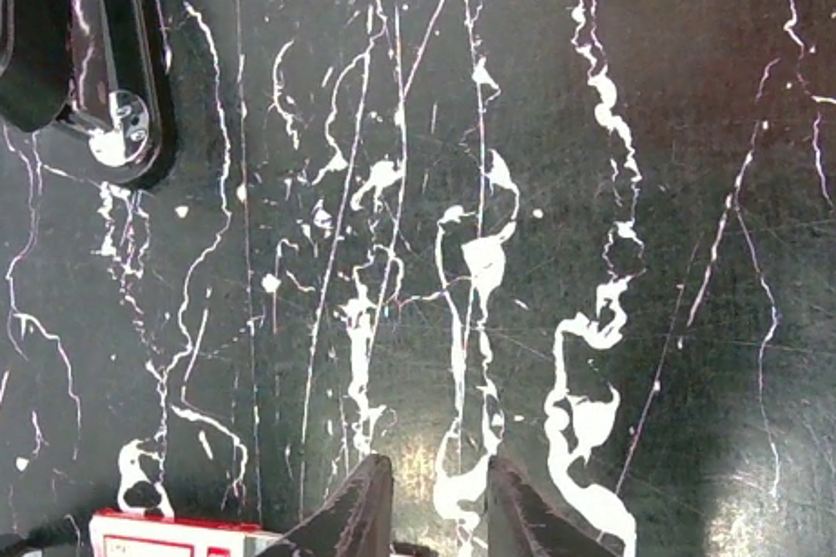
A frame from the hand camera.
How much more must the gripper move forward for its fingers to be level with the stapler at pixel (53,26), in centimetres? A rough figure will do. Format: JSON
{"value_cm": 15}
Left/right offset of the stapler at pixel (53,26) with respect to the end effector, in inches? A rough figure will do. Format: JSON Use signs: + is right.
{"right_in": -5}
